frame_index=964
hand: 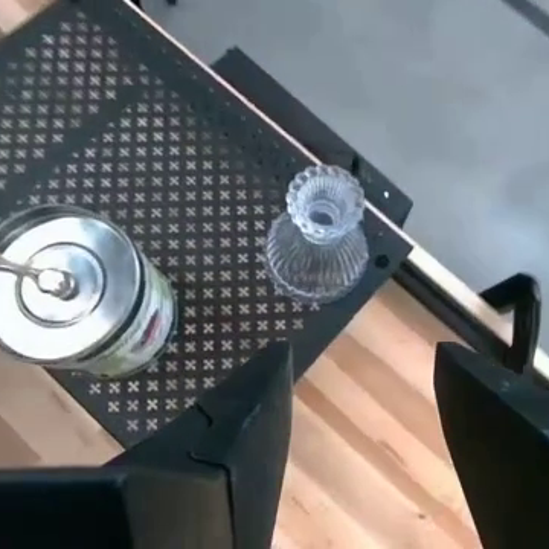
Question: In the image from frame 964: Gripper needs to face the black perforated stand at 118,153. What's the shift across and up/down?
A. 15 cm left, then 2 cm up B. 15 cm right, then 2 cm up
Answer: A.

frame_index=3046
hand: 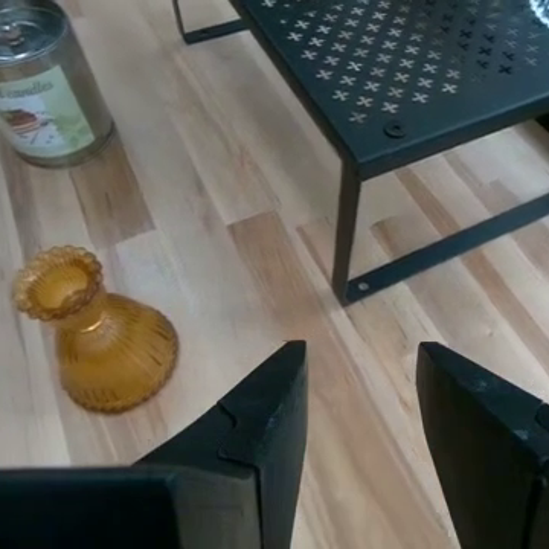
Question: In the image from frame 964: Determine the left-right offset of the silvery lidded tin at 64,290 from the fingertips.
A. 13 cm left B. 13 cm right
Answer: A.

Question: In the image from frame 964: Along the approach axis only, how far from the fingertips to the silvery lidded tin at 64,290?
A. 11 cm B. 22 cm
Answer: A.

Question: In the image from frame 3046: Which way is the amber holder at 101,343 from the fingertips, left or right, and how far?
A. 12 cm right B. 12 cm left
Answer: B.

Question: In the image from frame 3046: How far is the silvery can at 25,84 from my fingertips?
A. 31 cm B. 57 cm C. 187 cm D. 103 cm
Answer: A.

